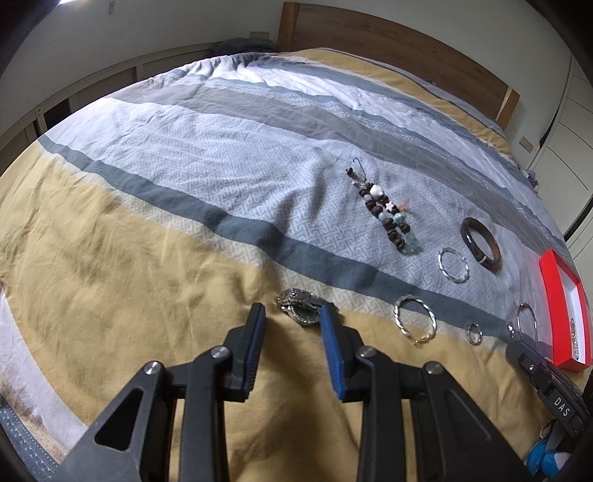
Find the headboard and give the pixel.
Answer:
(388, 48)

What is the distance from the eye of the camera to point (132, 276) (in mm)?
126

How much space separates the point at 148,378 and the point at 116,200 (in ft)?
0.573

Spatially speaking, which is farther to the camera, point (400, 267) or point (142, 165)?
point (142, 165)

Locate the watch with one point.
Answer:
[300,304]

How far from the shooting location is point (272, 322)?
128 millimetres

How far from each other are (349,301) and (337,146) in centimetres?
20.7

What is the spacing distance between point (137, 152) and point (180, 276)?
19.0 cm

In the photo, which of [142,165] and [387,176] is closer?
[142,165]

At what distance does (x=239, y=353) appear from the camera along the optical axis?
0.081m

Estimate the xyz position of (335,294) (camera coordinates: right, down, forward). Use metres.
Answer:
(0.028, 0.030, 0.151)

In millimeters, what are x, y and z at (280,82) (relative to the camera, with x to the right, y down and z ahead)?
(-37, -450, 494)

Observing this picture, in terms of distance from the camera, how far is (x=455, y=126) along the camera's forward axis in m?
0.690

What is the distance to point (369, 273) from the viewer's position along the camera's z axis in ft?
0.535

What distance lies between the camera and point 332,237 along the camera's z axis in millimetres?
176

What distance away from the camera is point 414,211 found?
21.2 centimetres

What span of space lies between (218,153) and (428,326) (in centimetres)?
26.0

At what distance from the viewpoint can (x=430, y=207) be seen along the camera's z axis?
0.730 feet

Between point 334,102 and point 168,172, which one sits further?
point 334,102

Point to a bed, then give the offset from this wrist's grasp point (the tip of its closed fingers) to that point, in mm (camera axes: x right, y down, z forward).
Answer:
(155, 229), offset (-105, -50, 21)
